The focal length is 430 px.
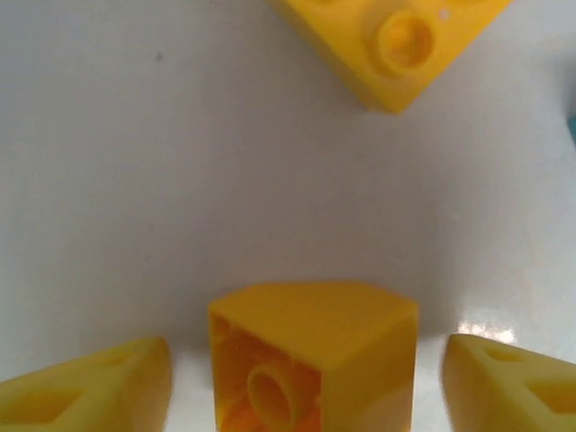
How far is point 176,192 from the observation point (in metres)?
0.09

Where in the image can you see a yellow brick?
(314,374)

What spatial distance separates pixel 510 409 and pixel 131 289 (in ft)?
0.25

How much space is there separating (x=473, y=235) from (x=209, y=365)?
0.219ft

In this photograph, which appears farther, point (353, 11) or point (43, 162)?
point (43, 162)

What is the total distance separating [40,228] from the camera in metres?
0.09

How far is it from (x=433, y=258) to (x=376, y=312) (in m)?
0.02

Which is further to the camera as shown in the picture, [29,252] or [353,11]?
[29,252]

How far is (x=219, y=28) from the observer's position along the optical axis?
0.266ft

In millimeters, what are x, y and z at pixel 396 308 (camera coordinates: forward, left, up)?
(85, -21, -18)

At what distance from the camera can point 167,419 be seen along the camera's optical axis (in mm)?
105

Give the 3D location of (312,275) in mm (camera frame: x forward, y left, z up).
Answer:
(96, -6, -13)

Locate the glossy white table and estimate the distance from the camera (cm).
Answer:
[111,154], 8.7 cm

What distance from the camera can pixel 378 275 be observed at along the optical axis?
97 millimetres

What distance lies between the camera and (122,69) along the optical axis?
0.271ft

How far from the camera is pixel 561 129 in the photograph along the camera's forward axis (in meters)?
0.09

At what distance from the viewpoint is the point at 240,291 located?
93 mm

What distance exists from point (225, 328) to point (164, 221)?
2.5 centimetres
